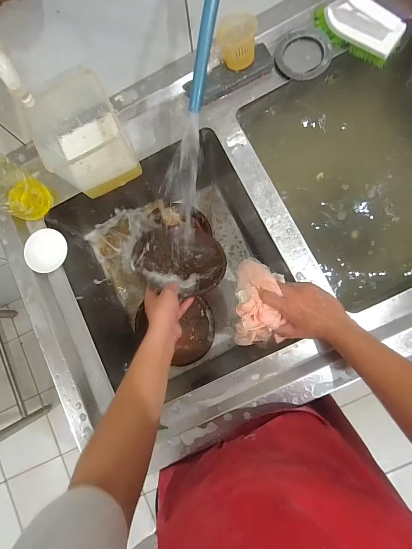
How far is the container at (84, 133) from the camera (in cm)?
54.6
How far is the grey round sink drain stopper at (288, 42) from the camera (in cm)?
58.5
